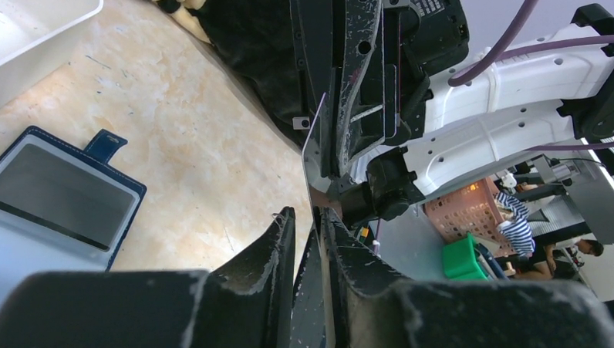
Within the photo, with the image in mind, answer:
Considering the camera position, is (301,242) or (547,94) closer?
(547,94)

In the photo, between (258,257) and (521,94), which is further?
(521,94)

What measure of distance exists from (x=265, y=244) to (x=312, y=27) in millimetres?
153

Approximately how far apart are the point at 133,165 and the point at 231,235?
0.417 feet

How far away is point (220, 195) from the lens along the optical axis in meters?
0.392

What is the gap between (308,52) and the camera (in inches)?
7.94

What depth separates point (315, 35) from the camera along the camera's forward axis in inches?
7.97

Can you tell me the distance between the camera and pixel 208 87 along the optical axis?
0.459 m

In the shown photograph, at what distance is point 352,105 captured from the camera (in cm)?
20.0

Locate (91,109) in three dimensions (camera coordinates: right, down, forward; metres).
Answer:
(-0.206, -0.062, 0.314)

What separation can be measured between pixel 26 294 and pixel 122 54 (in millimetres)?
410

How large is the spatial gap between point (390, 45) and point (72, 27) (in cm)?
23.4

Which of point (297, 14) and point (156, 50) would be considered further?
point (156, 50)

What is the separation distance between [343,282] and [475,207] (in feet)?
2.859

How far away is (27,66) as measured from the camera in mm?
234

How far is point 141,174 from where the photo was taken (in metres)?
0.325

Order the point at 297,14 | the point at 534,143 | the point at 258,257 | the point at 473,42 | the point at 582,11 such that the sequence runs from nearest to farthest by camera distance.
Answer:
the point at 258,257, the point at 297,14, the point at 582,11, the point at 534,143, the point at 473,42

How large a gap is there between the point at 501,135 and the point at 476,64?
0.470ft

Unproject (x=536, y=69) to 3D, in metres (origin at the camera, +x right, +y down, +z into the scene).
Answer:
(0.225, -0.103, 0.323)

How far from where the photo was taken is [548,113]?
385 millimetres

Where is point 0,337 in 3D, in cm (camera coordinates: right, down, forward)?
(-2.7, 1.5, 3.0)

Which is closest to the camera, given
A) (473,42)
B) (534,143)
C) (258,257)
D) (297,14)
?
(258,257)

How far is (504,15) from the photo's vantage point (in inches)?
24.68
